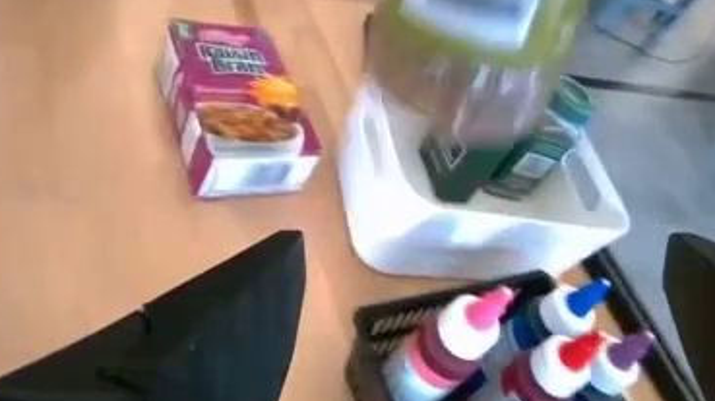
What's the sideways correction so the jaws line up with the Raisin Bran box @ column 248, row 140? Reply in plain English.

Looks like 0.123 m to the left.

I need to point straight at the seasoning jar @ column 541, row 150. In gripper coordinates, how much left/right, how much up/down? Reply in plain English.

Go 0.074 m to the right and 0.116 m down.

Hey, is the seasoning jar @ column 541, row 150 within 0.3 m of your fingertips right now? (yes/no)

no

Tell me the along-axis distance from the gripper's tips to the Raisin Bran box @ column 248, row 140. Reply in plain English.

0.265 m from the fingertips.

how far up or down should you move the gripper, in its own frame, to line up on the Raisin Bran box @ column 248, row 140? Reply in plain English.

Move 0.072 m down.

